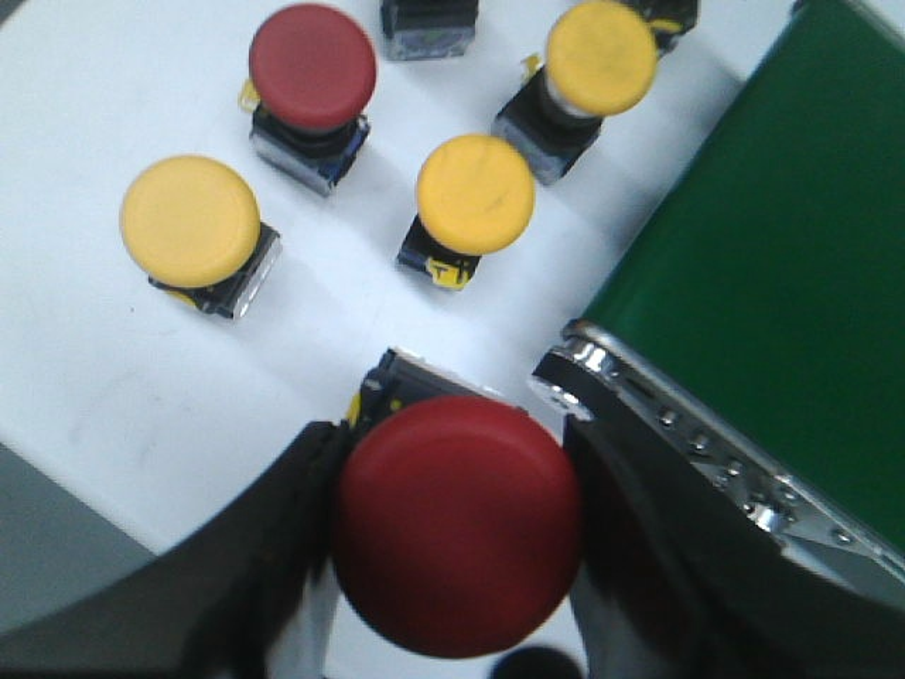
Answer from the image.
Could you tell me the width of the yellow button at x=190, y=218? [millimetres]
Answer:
Approx. 38 mm
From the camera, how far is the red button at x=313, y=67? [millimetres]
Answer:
Approx. 211 mm
